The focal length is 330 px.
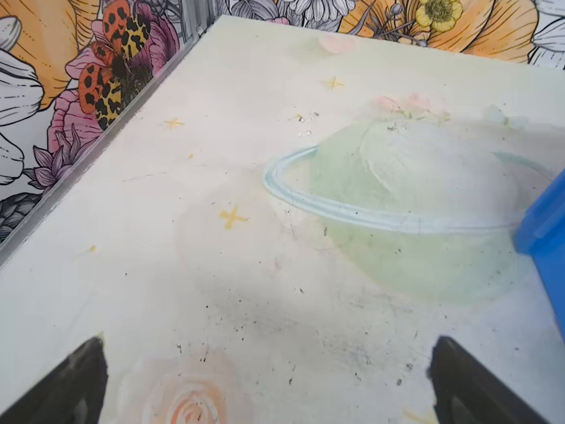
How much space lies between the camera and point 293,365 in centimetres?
22.6

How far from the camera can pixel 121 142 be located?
0.334 meters

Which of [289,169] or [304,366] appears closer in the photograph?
[304,366]

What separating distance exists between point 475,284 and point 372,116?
0.627 ft

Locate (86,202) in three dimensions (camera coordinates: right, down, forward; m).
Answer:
(-0.175, -0.009, 0.291)

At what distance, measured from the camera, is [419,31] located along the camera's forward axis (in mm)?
467

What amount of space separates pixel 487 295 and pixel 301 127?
0.719 ft

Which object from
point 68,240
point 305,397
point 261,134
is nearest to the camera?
point 305,397

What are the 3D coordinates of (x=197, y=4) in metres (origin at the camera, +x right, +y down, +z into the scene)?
(-0.140, -0.317, 0.505)

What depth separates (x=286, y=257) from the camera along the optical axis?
10.56 inches

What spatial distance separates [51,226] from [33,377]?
111mm

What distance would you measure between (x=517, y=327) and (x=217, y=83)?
1.197 ft

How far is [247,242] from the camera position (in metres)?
0.275

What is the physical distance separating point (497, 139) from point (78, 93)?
0.460m

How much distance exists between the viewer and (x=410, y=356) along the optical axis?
23.1 cm

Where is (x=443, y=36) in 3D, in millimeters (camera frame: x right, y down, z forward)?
(232, -237, 462)

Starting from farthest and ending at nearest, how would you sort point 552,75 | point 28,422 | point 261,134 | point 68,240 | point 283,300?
point 552,75 → point 261,134 → point 68,240 → point 283,300 → point 28,422

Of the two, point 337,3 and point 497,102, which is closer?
point 497,102

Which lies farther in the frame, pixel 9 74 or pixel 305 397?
pixel 9 74

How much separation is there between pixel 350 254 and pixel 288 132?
0.479 ft

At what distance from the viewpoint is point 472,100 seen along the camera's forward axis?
0.388m

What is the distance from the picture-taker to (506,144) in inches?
13.72

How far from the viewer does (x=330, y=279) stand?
26.0cm
